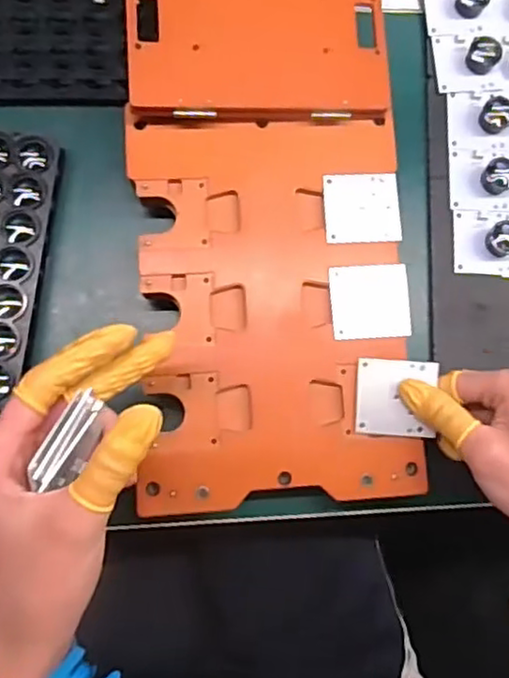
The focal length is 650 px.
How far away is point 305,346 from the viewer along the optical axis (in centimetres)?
39.6

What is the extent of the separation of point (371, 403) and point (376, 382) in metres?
0.01

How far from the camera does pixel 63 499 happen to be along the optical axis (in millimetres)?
287

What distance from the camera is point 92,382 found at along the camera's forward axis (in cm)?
32.1

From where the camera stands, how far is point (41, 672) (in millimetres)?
301

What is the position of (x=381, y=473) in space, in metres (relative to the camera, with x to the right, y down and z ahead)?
(0.076, 0.079, 0.388)

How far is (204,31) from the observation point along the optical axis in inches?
15.39

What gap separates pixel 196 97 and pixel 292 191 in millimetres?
81

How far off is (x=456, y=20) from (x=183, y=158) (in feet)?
0.74

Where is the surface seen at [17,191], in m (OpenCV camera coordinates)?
(-0.148, -0.094, 0.411)

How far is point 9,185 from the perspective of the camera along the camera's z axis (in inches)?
16.10

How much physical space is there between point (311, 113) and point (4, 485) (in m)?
0.27

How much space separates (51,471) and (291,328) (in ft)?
0.54

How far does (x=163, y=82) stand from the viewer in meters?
0.38

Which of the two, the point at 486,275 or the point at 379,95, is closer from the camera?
the point at 379,95

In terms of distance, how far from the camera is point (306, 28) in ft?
1.31

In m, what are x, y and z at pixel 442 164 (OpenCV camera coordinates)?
(0.131, -0.122, 0.442)

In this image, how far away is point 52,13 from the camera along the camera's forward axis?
0.43 metres

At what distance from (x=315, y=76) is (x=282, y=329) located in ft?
0.52
